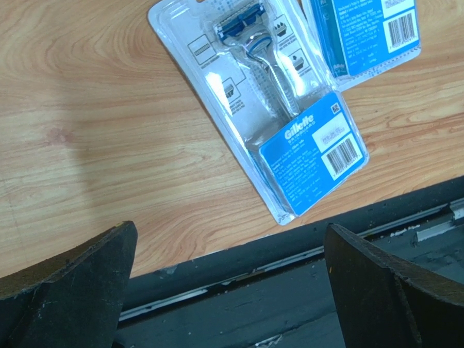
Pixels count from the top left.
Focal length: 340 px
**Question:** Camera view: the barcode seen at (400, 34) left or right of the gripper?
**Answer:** right

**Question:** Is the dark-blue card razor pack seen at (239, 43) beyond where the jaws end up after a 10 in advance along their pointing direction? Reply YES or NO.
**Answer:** NO

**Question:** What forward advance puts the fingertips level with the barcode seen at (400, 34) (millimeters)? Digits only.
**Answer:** 191

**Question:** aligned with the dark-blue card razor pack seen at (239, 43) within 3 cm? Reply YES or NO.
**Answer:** YES

